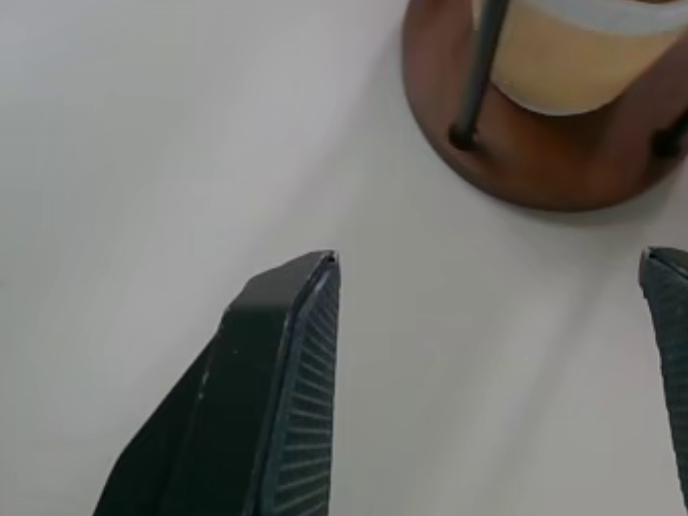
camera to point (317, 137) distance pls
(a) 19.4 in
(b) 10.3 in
b
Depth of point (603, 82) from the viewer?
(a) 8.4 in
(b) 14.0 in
a
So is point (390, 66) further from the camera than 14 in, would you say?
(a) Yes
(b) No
b
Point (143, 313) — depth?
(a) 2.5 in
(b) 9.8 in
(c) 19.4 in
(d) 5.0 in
b
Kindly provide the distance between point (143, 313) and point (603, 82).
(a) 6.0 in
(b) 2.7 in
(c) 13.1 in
a
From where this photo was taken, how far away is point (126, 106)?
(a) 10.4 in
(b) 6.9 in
a
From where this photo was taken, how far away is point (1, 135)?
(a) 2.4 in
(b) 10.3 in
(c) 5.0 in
b
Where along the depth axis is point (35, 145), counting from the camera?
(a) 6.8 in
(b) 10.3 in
b
